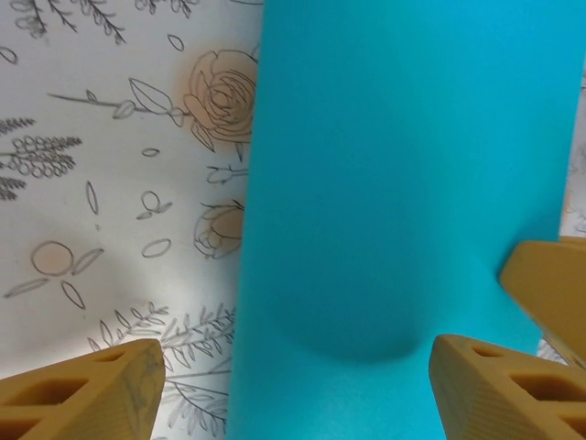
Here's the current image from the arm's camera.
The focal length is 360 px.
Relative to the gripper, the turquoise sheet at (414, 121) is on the right.
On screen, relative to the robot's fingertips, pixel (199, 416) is lower.
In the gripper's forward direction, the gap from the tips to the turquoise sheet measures 23 mm.
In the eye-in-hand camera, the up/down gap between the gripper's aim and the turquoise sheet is 55 mm up.
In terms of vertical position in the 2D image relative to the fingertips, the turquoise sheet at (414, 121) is further up.
